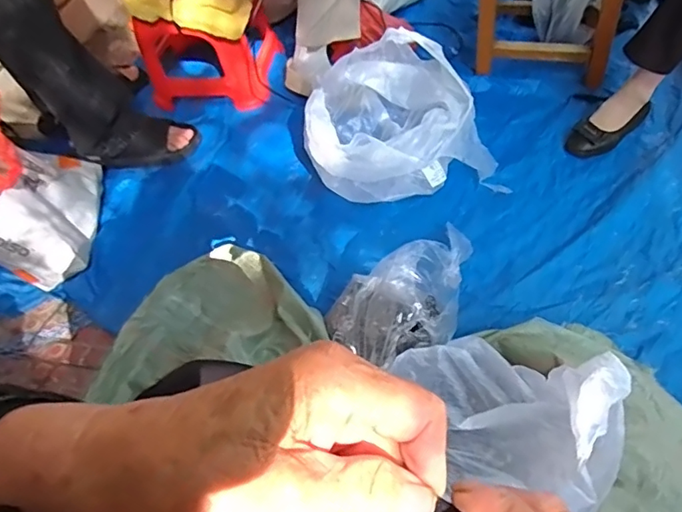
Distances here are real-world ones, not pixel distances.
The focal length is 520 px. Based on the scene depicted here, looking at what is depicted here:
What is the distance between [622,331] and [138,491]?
2.812 ft

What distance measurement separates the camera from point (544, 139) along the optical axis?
1115 mm

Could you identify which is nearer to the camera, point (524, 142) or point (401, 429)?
point (401, 429)

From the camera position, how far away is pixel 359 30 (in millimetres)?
1277

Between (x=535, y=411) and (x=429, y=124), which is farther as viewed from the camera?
(x=429, y=124)

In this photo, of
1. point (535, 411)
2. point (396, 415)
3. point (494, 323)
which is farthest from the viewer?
point (494, 323)

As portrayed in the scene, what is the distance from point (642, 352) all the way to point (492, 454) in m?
0.389

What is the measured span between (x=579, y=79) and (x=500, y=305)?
0.672 meters

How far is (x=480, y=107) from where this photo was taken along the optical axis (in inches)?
47.79

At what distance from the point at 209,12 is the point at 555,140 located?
798 mm

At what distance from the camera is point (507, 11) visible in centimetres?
134.5

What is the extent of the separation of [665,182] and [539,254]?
32.4 centimetres

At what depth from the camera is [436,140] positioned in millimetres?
1057

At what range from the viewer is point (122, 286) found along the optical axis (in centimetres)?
109.4

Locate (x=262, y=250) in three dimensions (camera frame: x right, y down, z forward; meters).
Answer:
(-0.151, -0.010, 1.073)

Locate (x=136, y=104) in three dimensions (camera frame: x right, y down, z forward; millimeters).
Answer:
(-540, -409, 1482)

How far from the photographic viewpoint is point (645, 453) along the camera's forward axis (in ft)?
1.867

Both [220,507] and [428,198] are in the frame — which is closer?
[220,507]

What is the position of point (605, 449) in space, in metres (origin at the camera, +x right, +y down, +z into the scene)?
(0.265, 0.194, 0.482)

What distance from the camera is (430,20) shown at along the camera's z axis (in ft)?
4.663

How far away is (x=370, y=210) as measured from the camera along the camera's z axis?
3.544ft

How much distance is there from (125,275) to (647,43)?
3.639ft

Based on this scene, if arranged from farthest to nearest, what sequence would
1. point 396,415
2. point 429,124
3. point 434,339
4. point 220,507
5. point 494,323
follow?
1. point 429,124
2. point 494,323
3. point 434,339
4. point 396,415
5. point 220,507
